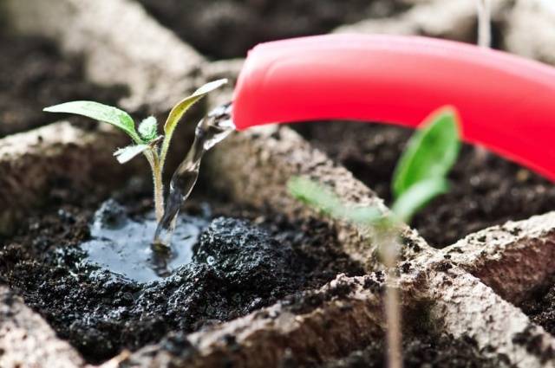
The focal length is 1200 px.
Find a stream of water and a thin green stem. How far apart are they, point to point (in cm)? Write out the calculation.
Stream of water: pixel (191, 170), depth: about 32.8 cm
Thin green stem: pixel (156, 182), depth: about 31.2 cm
Offset across the image: about 0.9 cm
Depth offset = 32.8 - 31.2 = 1.6 cm
Straight-line distance = sqrt(offset across the image^2 + depth offset^2) = sqrt(0.9^2 + 1.6^2) = 1.8 cm
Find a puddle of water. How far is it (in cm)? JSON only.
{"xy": [135, 244], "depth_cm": 33.2}
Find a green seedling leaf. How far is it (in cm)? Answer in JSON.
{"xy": [100, 115], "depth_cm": 29.8}
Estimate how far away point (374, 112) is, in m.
0.294
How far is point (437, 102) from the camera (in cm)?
28.6
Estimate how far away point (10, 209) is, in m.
0.348
